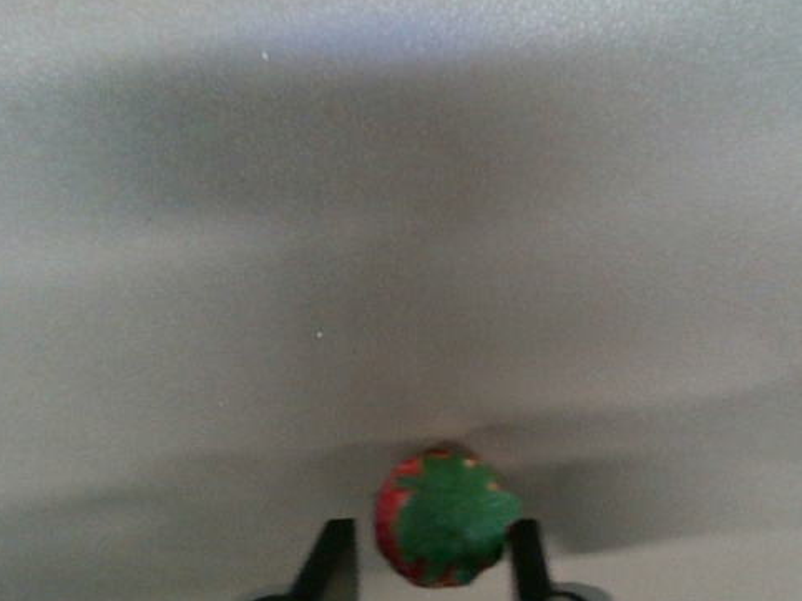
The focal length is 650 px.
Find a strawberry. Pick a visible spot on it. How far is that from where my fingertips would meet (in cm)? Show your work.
Where the fingertips would meet: at (431, 550), depth ≈ 16.4 cm
Strawberry: at (445, 513), depth ≈ 13.8 cm
Ahead = object depth − fingertip depth = 13.8 − 16.4 = -2.6 cm
Right of the fingertips ≈ 0.5 cm
Down from the fingertips ≈ -1.7 cm
Distance = √(ahead² + right² + down²) = √((-2.6)² + 0.5² + (-1.7)²) = 3.1 cm
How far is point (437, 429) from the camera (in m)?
0.15
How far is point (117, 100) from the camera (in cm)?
12.5
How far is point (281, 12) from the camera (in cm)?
11.9
